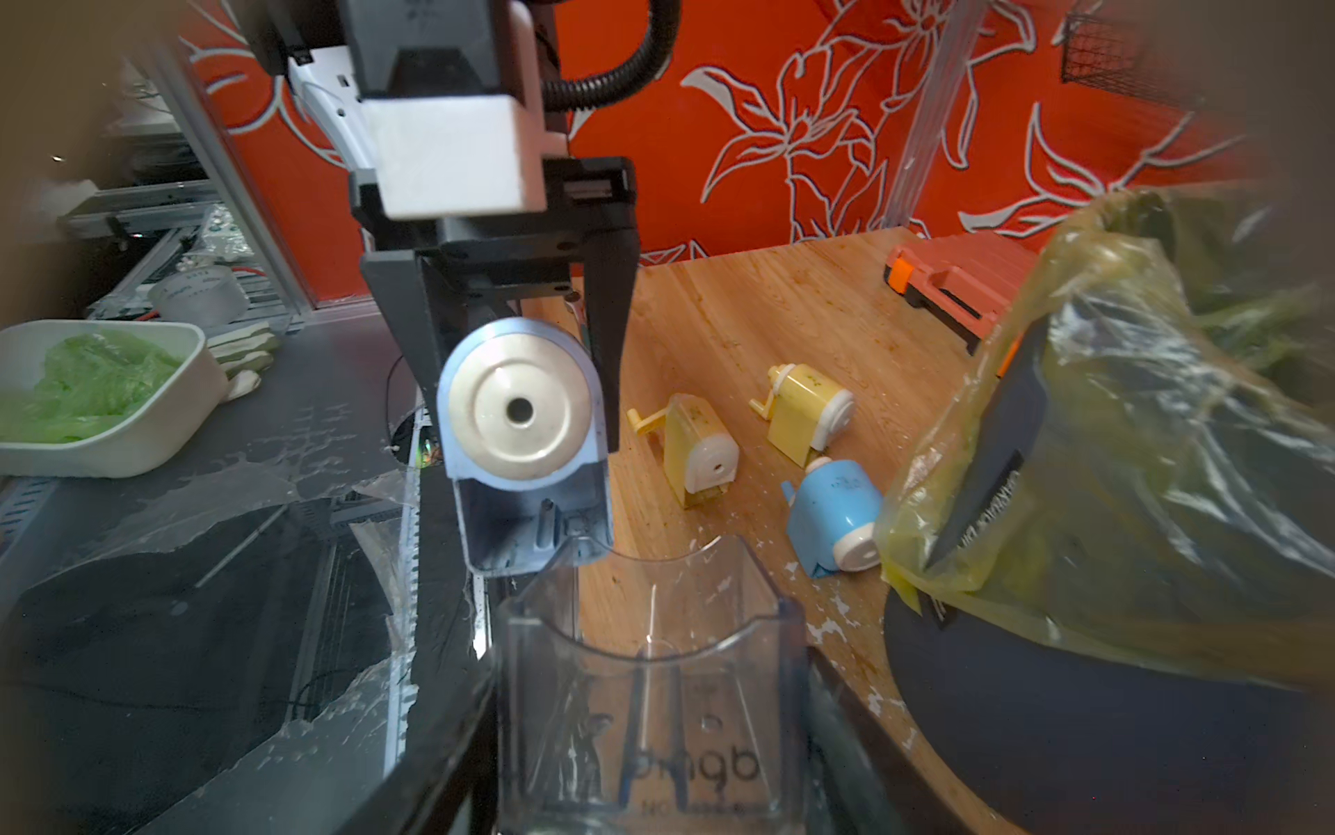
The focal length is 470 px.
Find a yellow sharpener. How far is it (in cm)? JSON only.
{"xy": [808, 404], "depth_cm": 43.4}
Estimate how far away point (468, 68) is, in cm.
9.2
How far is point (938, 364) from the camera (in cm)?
59.2
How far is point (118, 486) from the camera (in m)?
0.453
